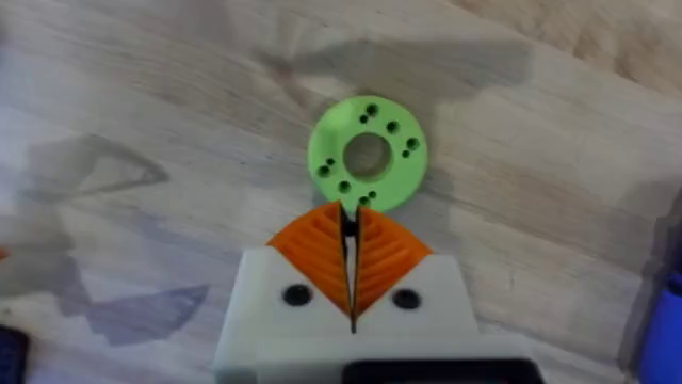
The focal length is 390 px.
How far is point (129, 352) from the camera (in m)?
0.352
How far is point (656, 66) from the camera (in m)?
0.297
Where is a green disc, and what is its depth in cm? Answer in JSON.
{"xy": [366, 113], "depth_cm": 28.1}
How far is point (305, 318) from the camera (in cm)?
12.3
